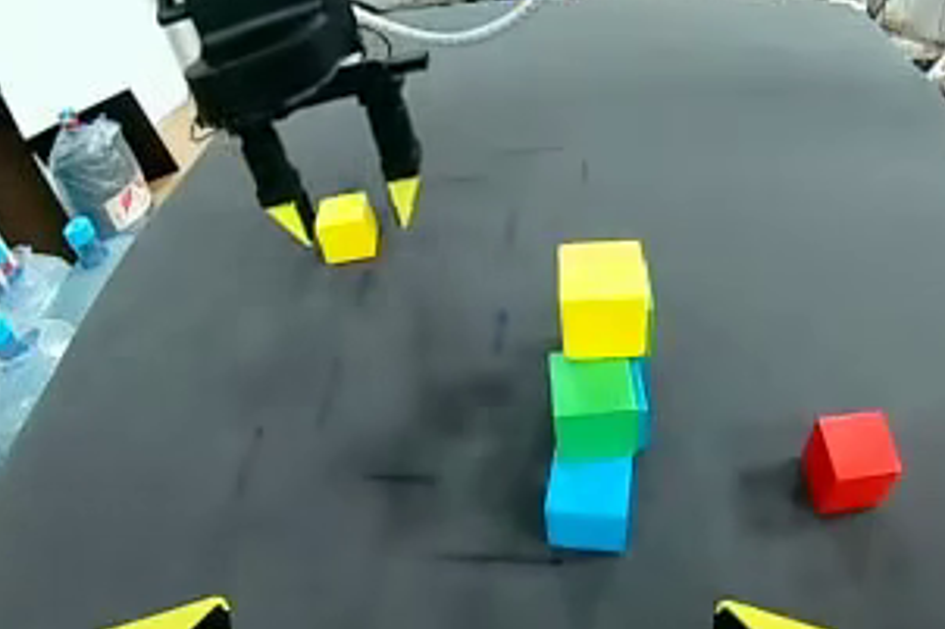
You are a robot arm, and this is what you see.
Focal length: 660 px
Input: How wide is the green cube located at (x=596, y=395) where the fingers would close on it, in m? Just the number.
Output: 0.031
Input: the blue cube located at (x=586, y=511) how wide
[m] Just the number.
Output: 0.031
